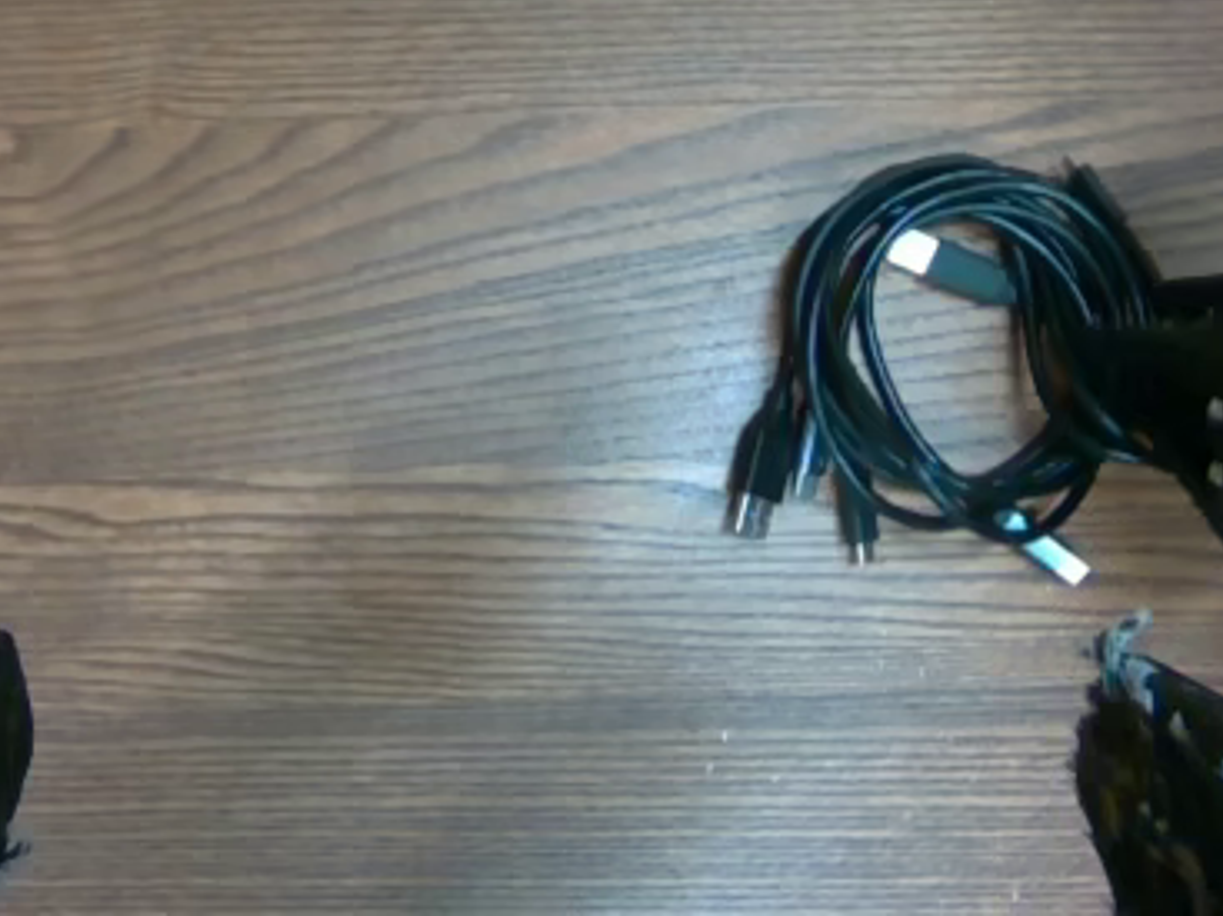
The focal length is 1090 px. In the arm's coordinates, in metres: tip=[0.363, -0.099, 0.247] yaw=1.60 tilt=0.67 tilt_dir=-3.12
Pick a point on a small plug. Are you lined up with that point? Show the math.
Small plug: at (761, 464)
Spot straight below the gripper: (558, 592)
Offset right in the image ≈ 0.064 m
Offset up in the image ≈ 0.040 m
Image right, in the arm's axes = (cos(yaw), sin(yaw)) = (cos(1.60), sin(1.60)) = (-0.029, 1.000)
Image up, in the arm's axes = (-sin(yaw), cos(yaw)) = (-1.000, -0.029)
Move = offset right * image right + offset up * image up = 0.064 * (-0.029, 1.000) + 0.040 * (-1.000, -0.029) = (-0.042, 0.063) m
Goal = tip + move = (0.363, -0.099) + (-0.042, 0.063) = (0.321, -0.036) m
Length of the move = sqrt((-0.042)^2 + 0.063^2) = 0.076 m
Lined up (within 0.02 m)? 0.076 >= 0.02, so no
